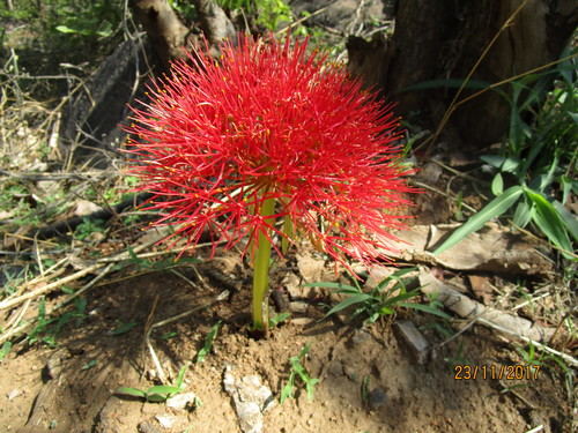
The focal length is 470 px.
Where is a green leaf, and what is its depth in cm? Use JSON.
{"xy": [482, 217], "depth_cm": 34.9}
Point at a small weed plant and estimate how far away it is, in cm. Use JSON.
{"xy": [379, 297], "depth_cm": 30.2}
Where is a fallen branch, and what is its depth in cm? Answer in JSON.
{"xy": [482, 311], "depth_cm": 31.4}
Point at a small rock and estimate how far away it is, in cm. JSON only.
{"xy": [414, 341], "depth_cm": 29.4}
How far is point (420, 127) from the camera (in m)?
0.460
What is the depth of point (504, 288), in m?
0.337
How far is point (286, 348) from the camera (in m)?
0.294
